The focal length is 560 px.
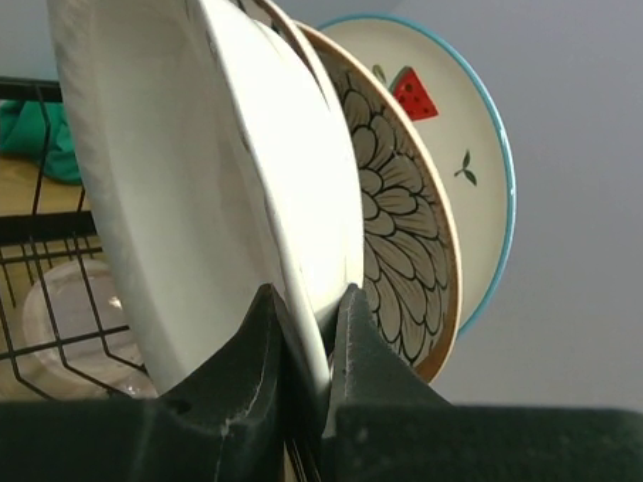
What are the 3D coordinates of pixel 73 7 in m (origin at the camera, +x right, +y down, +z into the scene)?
(-0.085, -0.080, 0.190)

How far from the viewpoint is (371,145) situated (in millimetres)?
257

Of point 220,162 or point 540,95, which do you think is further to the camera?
point 540,95

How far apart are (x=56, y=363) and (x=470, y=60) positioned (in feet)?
1.566

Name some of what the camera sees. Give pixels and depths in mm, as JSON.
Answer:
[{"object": "white plate", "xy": [168, 139], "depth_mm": 220}, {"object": "petal-patterned plate", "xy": [400, 217], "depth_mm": 263}, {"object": "fruit-motif plate", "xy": [463, 145], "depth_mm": 286}]

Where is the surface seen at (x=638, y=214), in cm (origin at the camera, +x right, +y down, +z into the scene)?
(28.5, -2.4, 48.9)

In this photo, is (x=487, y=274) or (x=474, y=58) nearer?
(x=487, y=274)

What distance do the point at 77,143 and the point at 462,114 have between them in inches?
7.18

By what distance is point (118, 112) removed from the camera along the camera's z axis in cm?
21.8

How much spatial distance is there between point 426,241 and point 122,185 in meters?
0.134

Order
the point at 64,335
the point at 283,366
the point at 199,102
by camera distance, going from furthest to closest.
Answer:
1. the point at 64,335
2. the point at 199,102
3. the point at 283,366

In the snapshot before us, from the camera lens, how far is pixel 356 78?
0.713ft

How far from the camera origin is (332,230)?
0.432 ft

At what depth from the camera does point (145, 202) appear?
23.4cm

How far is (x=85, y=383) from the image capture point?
0.354 m

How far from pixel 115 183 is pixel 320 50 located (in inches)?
3.96

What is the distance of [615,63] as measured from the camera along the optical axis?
48.4 centimetres

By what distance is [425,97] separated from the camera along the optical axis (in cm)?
30.0
